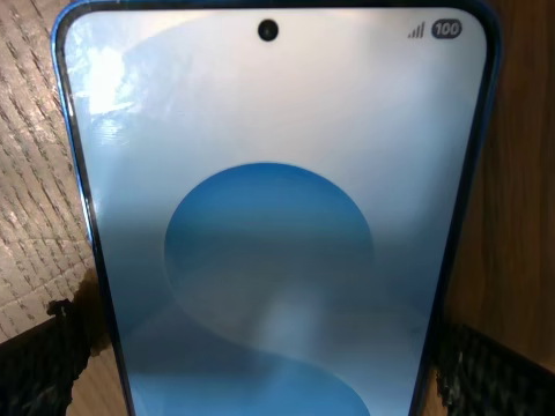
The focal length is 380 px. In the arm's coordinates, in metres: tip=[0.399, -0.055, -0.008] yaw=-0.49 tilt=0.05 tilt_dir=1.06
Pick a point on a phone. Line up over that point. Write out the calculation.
Phone: pixel (275, 117)
Going straight down, the gripper lands at: (257, 341)
Gap right in the image ≈ 0.004 m
Gap up in the image ≈ 0.056 m
Image right, in the arm's axes = (cos(yaw), sin(yaw)) = (cos(-0.49), sin(-0.49)) = (0.882, -0.471)
Image up, in the arm's axes = (-sin(yaw), cos(yaw)) = (0.471, 0.882)
Move = gap right × image right + gap up × image up = 0.004 × (0.882, -0.471) + 0.056 × (0.471, 0.882) = (0.030, 0.048) m
New position = tip + move = (0.399, -0.055) + (0.030, 0.048) = (0.429, -0.007) m
Distance to move = √(0.030² + 0.048²) = 0.057 m
Already lined up (within 0.02 m)? 0.057 ≥ 0.02, so no
